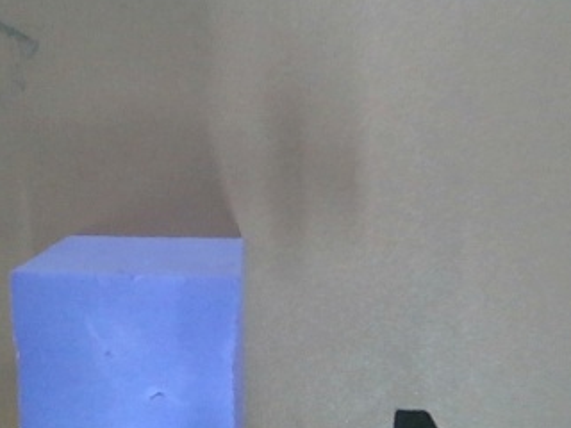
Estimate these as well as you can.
Operator: What is the distance between the point at column 159, row 382 and the point at column 404, row 104, measured point to point in meters? Round it.
Robot: 0.12 m or so.
Operator: Camera distance of the point at column 398, row 368 in meters? Round it.
Robot: That's 0.24 m.
Operator: Please tell me the depth of the point at column 266, row 325 as seen from the camera. Measure in meters. Round it.
Robot: The depth is 0.24 m.
Operator: I'd like the distance from the camera to the point at column 404, row 104. Measure in meters. Round it.
Robot: Roughly 0.23 m.
Operator: Could you work out the distance between the point at column 498, row 104 and the point at column 434, row 220 in meters? Round it.
Robot: approx 0.04 m
